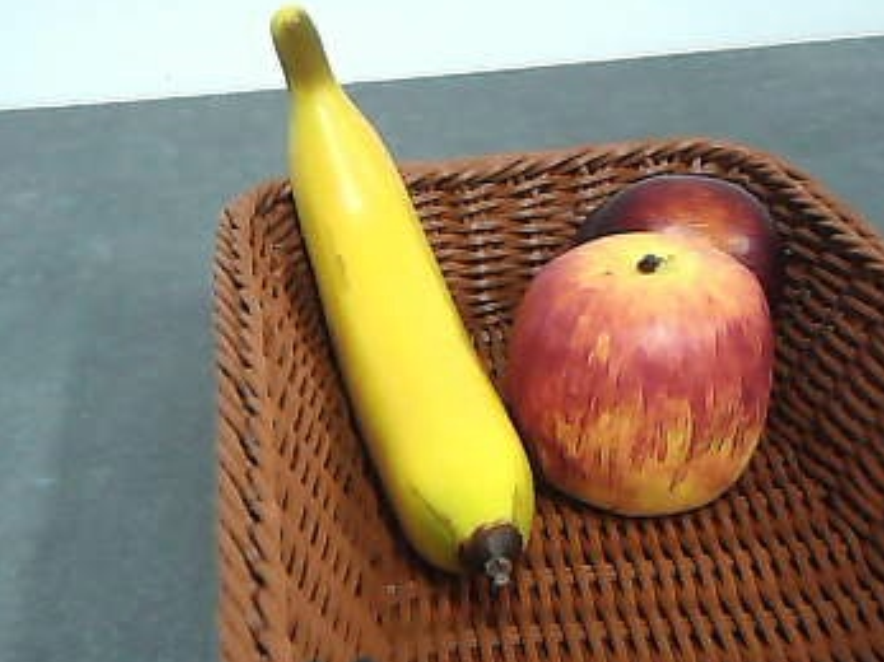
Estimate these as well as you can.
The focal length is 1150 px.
(1) Is the darker red fruit at (684, 204)'s pixel column index in the image lower than the yellow banana at (396, 332)'s?
Solution: no
(2) Which horizontal direction in the image must a gripper holding the yellow banana at (396, 332) go to deliver it to the darker red fruit at (684, 204), left or right?
Solution: right
(3) If a gradient fades the image to black at its bottom edge, which of the darker red fruit at (684, 204) or the yellow banana at (396, 332) would be dimmed more?
Solution: the yellow banana
(4) Would the red-yellow apple at (643, 373) be right of centre in a horizontally flipped copy of this image?
Solution: no
